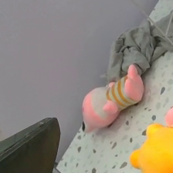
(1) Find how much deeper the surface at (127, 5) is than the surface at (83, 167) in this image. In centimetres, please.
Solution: 16.2
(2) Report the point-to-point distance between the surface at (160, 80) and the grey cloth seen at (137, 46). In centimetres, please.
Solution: 12.1
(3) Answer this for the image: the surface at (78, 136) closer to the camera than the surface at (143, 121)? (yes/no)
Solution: no
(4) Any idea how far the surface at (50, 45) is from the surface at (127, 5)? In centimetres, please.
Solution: 27.8
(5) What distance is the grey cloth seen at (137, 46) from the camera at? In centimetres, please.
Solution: 80.3
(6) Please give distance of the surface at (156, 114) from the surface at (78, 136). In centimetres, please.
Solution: 29.1
